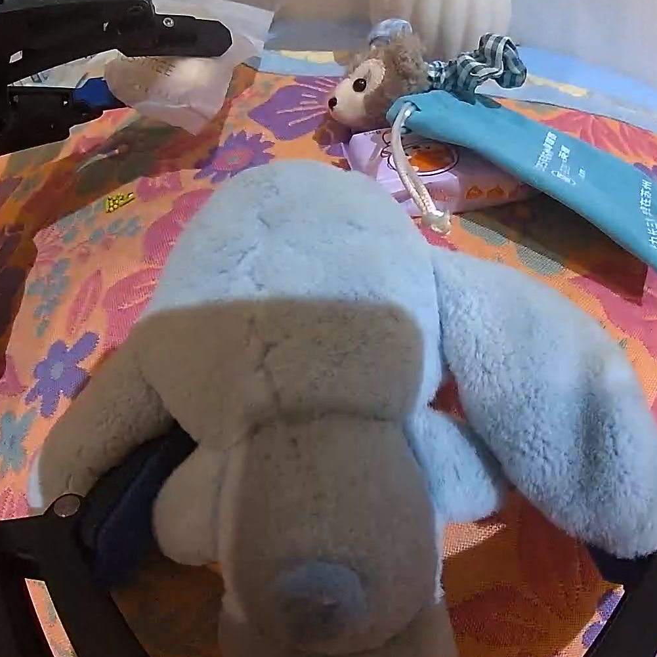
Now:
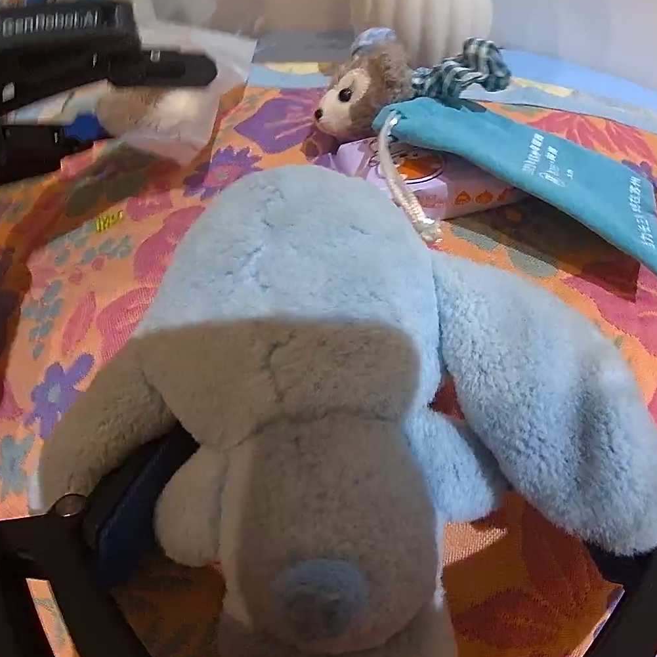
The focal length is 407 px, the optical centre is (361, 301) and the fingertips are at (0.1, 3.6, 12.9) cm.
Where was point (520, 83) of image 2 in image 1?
[536, 81]
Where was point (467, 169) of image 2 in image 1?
[479, 163]
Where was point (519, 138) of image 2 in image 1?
[532, 135]
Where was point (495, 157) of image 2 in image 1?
[507, 153]
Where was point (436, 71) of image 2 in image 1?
[452, 65]
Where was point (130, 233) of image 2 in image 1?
[140, 214]
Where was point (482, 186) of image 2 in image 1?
[494, 181]
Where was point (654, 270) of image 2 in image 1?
out of view
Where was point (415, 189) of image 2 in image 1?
[427, 181]
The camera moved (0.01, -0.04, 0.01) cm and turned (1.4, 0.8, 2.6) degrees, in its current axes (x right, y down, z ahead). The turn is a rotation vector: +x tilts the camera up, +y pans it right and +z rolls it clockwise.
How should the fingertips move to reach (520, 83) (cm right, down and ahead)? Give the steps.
In image 1: (536, 81)
Lens distortion: too large to triangulate
Estimated depth ~ 25.2 cm
Right of the camera ~ 11.8 cm
Down from the camera ~ -16.1 cm
Offset = (right, down, depth) - fingertips = (11.8, -16.1, 25.2) - (0.1, 3.6, 12.9) = (11.7, -19.7, 12.3) cm
Between the fingers? no
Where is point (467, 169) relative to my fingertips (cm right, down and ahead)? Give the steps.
In image 1: (479, 163)
Lens distortion: small
Without the rotation = (479, 163) rotated by (-1.4, -0.8, -2.6) degrees = (466, 169)
Shift in x = 466 - 467 = -1 px, too small to triangulate
Estimated depth ~ 15.1 cm
Right of the camera ~ 4.2 cm
Down from the camera ~ -5.3 cm
Offset = (right, down, depth) - fingertips = (4.2, -5.3, 15.1) - (0.1, 3.6, 12.9) = (4.1, -8.9, 2.2) cm
Between the fingers? no
